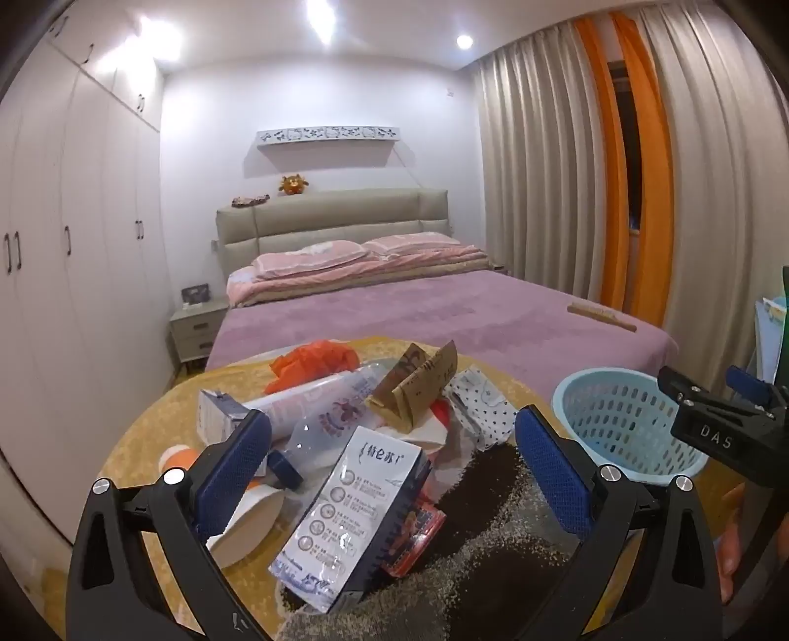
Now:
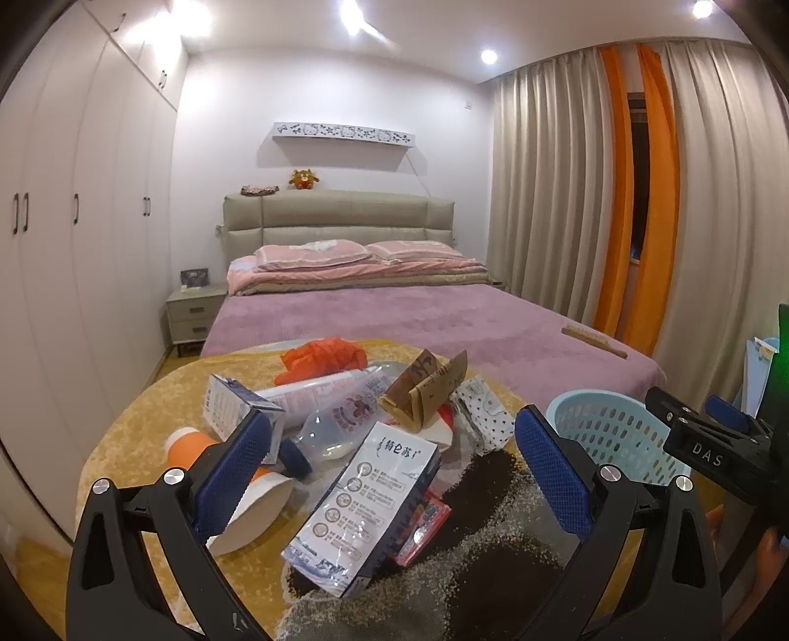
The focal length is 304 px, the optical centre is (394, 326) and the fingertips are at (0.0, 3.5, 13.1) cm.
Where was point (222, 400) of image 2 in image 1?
[211, 415]
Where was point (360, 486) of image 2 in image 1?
[344, 496]
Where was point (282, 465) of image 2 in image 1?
[273, 475]
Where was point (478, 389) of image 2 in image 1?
[474, 380]
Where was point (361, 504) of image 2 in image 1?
[344, 515]
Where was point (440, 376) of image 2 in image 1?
[425, 372]
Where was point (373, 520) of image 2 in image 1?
[357, 532]
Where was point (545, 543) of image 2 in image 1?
[554, 544]
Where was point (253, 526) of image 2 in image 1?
[245, 541]
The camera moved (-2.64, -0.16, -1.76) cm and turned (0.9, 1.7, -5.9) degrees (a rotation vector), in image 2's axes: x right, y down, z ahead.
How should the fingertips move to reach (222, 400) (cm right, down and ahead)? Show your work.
In image 1: (211, 415)
Lens distortion: too large to triangulate
Estimated depth: about 26.4 cm
Right of the camera: about -17.3 cm
Down from the camera: about 7.5 cm
From the fingertips = (right, down, depth) - fingertips = (-17.3, 7.5, 26.4) - (0.0, 3.5, 13.1) = (-17.3, 4.0, 13.3) cm
If I closed now, would that point be between the fingertips? no
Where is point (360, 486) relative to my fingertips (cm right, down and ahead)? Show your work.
In image 1: (344, 496)
Lens distortion: too large to triangulate
Estimated depth: about 18.9 cm
Right of the camera: about -2.3 cm
Down from the camera: about 11.1 cm
From the fingertips = (right, down, depth) - fingertips = (-2.3, 11.1, 18.9) - (0.0, 3.5, 13.1) = (-2.3, 7.6, 5.8) cm
If I closed now, would that point be between the fingertips? no
